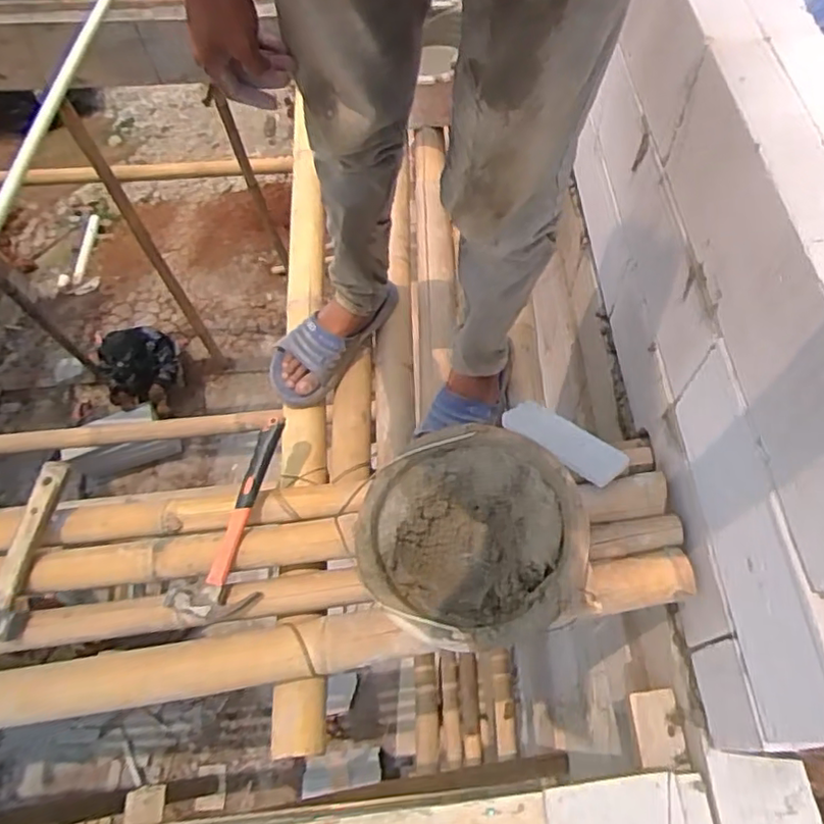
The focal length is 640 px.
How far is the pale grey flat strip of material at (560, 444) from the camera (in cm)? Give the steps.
Endpoints: (505, 411), (621, 477)
Actual span: about 20.6 cm
Apparent span = sqrt((621 - 505)^2 + (477 - 411)^2) = 133 px
Depth = focal length * actual span / apparent span = 640 * 20.6 / 133 = 99.1 cm
